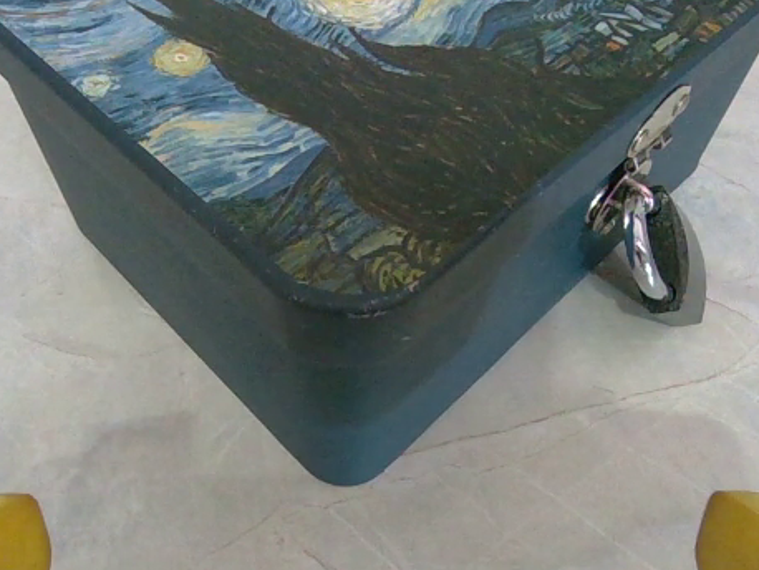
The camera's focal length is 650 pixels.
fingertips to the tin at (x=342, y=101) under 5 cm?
No
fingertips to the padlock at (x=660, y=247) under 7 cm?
No
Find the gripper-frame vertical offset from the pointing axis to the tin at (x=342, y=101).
Up 5.1 cm
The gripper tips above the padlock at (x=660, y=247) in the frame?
No
